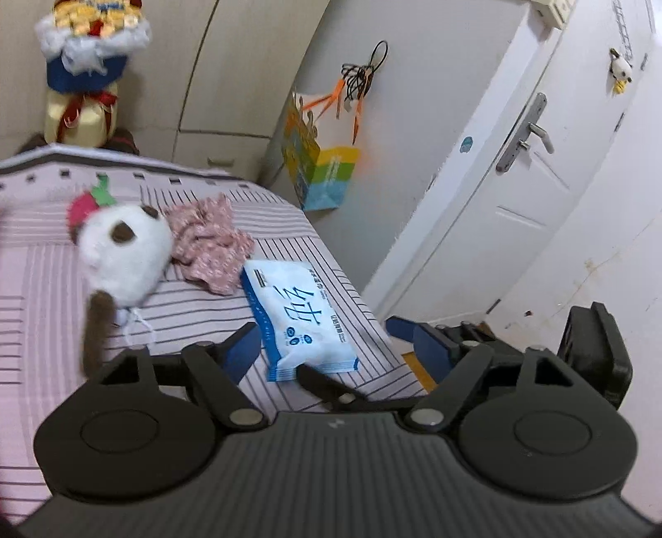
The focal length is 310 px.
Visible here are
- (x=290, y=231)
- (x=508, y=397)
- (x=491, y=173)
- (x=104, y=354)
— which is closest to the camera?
(x=508, y=397)

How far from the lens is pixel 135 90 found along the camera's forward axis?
62.9 cm

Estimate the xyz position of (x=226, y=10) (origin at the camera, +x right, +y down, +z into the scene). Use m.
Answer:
(-0.297, -0.674, 0.609)

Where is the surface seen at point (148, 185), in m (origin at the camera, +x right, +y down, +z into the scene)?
(-0.230, -0.087, 0.328)

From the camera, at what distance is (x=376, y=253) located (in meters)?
0.687

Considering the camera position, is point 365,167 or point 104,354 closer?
point 104,354

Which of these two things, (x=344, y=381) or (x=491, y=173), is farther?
(x=491, y=173)

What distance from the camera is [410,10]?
0.561 m

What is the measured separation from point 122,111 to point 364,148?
0.682 m

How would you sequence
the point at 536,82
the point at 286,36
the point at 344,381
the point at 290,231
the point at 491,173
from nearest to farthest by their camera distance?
the point at 344,381 → the point at 290,231 → the point at 536,82 → the point at 491,173 → the point at 286,36

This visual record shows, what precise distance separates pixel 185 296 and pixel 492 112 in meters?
0.588

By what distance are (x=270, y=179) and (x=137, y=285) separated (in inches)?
38.87

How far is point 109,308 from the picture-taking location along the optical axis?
0.525 ft

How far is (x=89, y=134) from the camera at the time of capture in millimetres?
473

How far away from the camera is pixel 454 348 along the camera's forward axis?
0.106 metres

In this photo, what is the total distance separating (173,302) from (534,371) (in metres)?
0.237

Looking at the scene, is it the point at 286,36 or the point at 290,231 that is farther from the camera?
the point at 286,36

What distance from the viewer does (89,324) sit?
150 mm

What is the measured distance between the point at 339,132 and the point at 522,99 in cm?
41.4

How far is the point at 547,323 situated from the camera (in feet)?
3.804

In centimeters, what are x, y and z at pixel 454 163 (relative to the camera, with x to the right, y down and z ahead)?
(23.2, -17.9, 54.8)

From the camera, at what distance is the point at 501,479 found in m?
0.037

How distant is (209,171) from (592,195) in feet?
4.638
